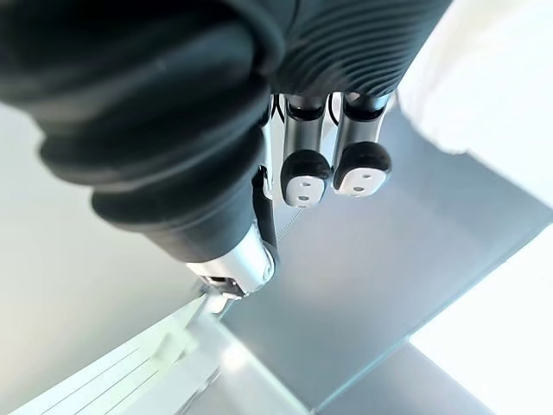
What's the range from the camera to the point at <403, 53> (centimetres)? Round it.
8
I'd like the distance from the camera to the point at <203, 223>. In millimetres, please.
80
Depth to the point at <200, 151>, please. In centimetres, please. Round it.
6
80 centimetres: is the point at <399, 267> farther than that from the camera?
yep
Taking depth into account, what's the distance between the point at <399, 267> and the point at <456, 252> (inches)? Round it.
9
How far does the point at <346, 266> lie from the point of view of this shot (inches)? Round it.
47
